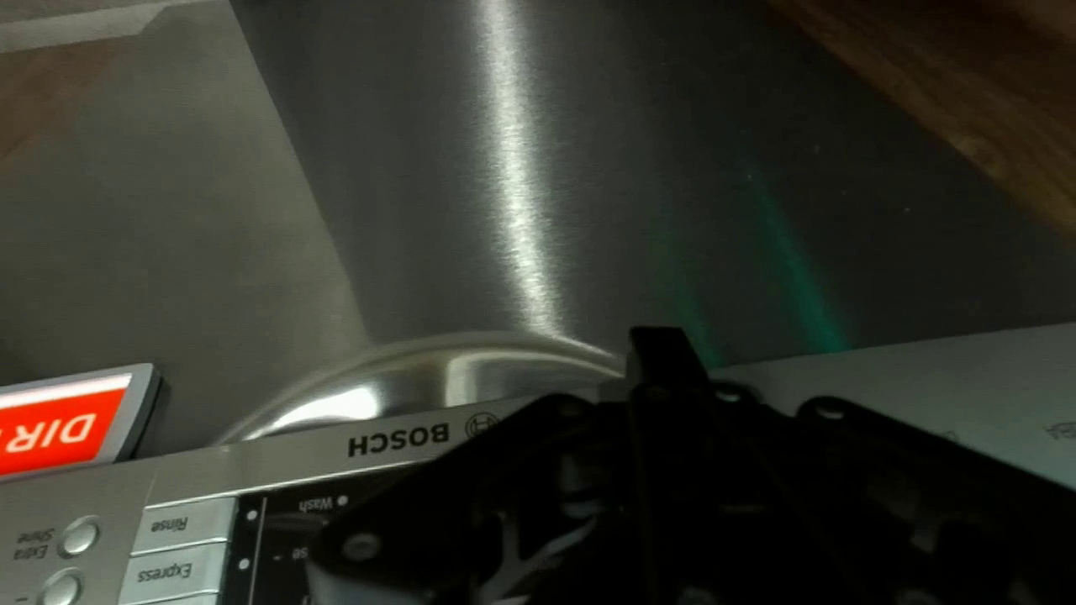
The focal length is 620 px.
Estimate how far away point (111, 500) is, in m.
0.202
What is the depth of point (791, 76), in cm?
42.7
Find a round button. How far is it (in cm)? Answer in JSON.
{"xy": [80, 534], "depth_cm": 19.5}
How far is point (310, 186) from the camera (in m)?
0.369
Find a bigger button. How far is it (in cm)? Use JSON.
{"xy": [173, 574], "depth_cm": 18.4}
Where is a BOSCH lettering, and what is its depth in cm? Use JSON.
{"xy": [371, 444], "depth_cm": 20.8}
